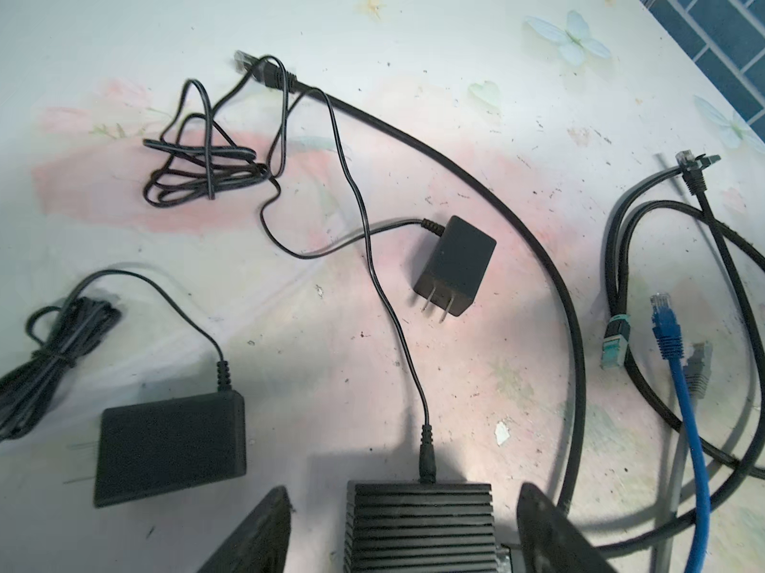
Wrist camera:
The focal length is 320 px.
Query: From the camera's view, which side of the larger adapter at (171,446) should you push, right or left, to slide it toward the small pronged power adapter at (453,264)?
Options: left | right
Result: left
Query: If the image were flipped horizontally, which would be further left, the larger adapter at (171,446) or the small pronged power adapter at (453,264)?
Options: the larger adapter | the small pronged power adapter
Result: the small pronged power adapter
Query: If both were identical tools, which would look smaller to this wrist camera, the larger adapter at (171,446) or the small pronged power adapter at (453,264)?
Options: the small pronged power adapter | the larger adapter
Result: the small pronged power adapter
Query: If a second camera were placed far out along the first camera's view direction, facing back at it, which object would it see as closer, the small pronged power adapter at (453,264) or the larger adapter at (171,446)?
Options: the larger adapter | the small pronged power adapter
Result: the small pronged power adapter
